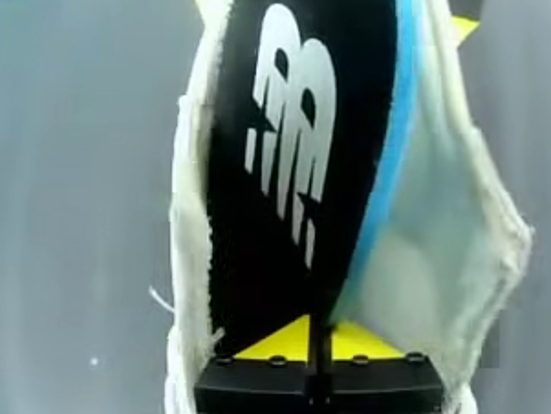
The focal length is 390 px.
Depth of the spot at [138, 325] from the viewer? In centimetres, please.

17.6 cm

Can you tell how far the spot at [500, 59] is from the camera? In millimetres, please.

178 mm

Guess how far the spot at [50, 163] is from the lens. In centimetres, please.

18.9 cm

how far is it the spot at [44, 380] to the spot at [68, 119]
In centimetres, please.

14.7 cm

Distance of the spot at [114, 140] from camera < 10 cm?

no

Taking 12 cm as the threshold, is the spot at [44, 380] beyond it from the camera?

yes

